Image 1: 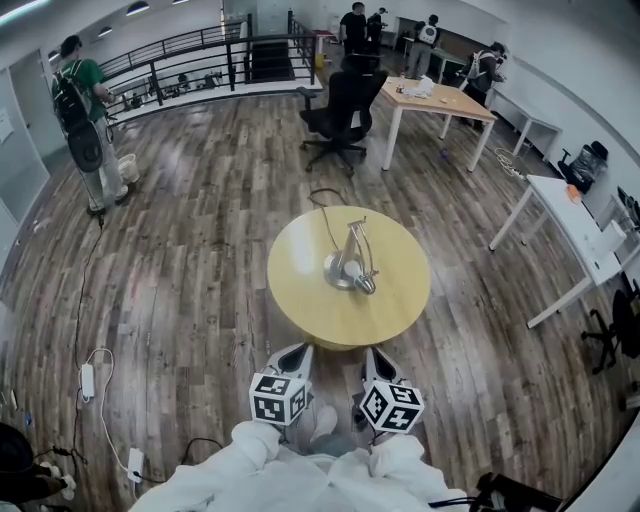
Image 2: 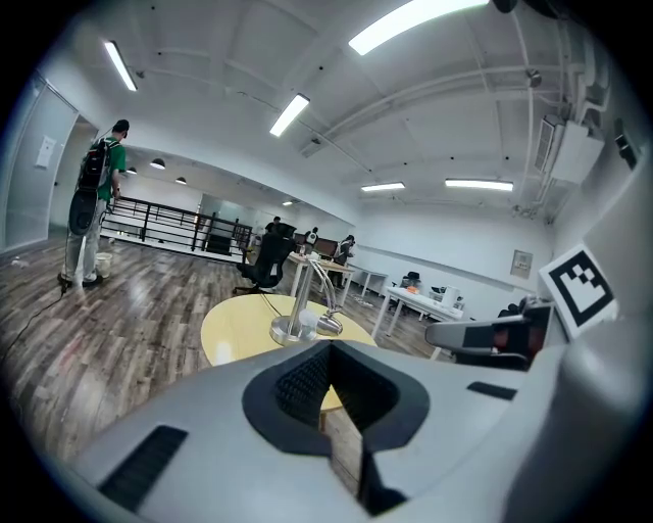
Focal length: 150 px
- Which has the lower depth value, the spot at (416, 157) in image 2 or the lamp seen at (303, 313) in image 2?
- The lamp seen at (303, 313) in image 2 is closer to the camera.
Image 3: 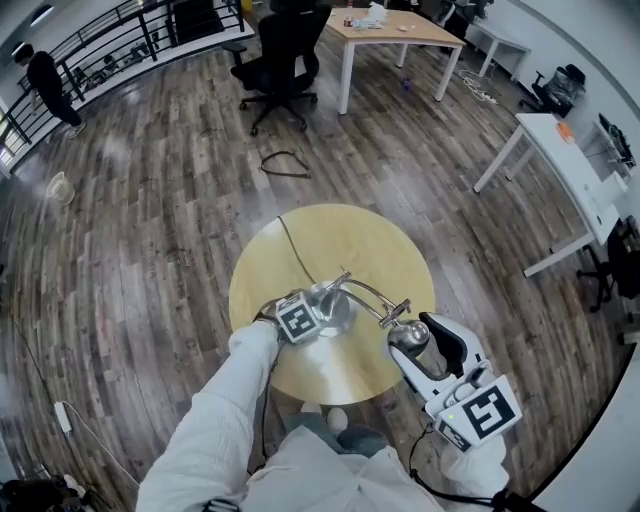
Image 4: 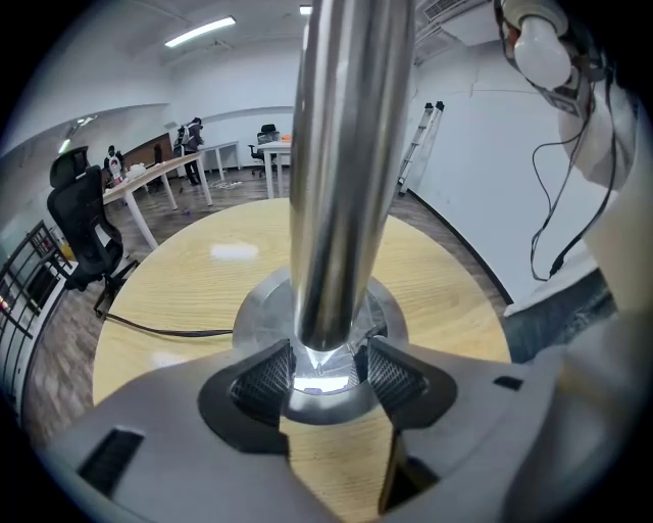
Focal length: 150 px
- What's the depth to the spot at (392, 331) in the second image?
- Depth: 235 centimeters.
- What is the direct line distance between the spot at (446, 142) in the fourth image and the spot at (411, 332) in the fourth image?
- They're about 322 centimeters apart.
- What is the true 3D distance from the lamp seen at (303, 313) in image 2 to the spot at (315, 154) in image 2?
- I get 458 centimeters.
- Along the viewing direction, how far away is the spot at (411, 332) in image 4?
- Depth: 15 centimeters.
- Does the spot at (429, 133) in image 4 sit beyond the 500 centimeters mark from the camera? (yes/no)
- no
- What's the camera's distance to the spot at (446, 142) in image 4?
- Approximately 178 centimeters.
